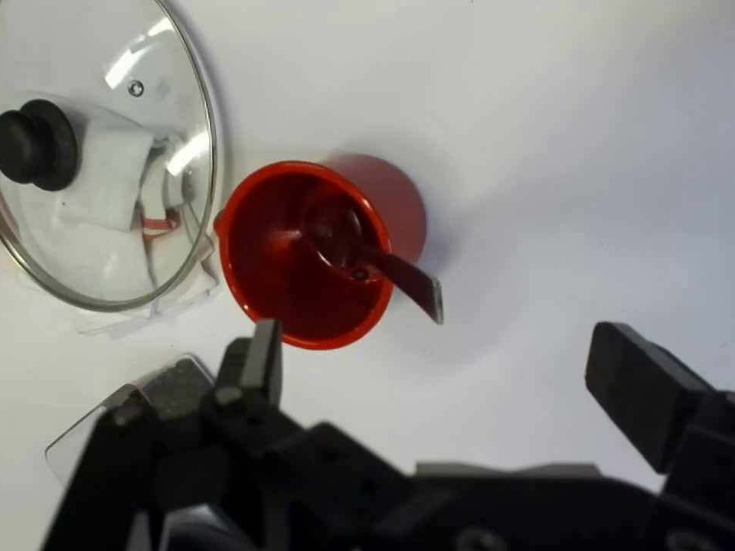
I'm trying to tell which is farther from the camera, the spot at x=654, y=505 or the spot at x=206, y=295.
The spot at x=206, y=295
Which would the camera see as farther away: the spot at x=78, y=515 or the folded white cloth at x=193, y=291?
The folded white cloth at x=193, y=291
Looking at this photo, what's the depth of the spot at x=178, y=392 (centimeters)? Roughly is fine.
38 centimeters
Is the spot at x=429, y=348 or the spot at x=658, y=151 the nearer one?
The spot at x=658, y=151
Depth estimate for the spot at x=393, y=68, please. (in centimeters) Roughly is fine.
30 centimeters
